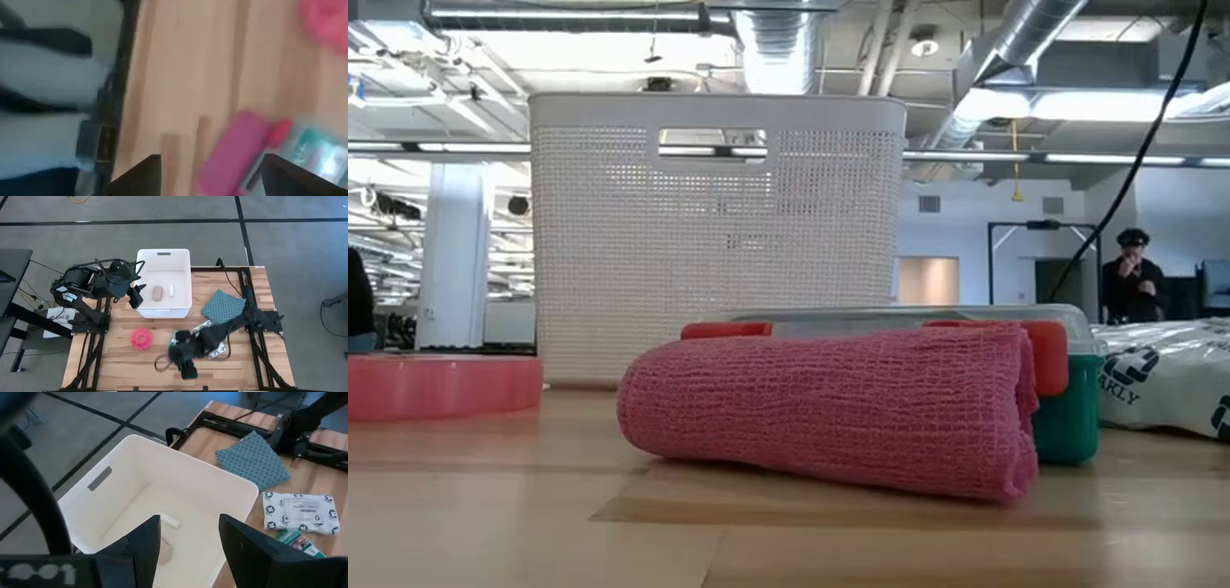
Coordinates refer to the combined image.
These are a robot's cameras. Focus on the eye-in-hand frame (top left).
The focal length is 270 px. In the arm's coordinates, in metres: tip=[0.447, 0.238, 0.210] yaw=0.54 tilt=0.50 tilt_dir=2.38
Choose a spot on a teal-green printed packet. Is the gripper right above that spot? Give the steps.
Teal-green printed packet: pixel (317, 155)
Spot straight below the gripper: (220, 156)
Offset right in the picture: about 0.094 m
Offset up in the picture: about 0.002 m
Picture right, in the arm's axes = (cos(yaw), sin(yaw)) = (cos(0.54), sin(0.54)) = (0.858, 0.514)
Picture up, in the arm's axes = (-sin(yaw), cos(yaw)) = (-0.514, 0.858)
Move = offset right * picture right + offset up * picture up = 0.094 * (0.858, 0.514) + 0.002 * (-0.514, 0.858) = (0.080, 0.050) m
New position = tip + move = (0.447, 0.238) + (0.080, 0.050) = (0.527, 0.288) m
Length of the move = sqrt(0.080^2 + 0.050^2) = 0.094 m
Lined up (within 0.02 m)? 0.094 >= 0.02, so no
